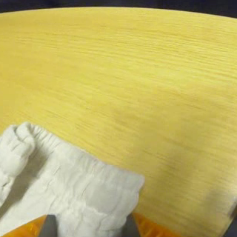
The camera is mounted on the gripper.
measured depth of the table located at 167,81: 8.2 inches
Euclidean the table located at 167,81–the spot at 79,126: 3.6 inches
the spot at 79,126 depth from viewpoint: 8.3 inches
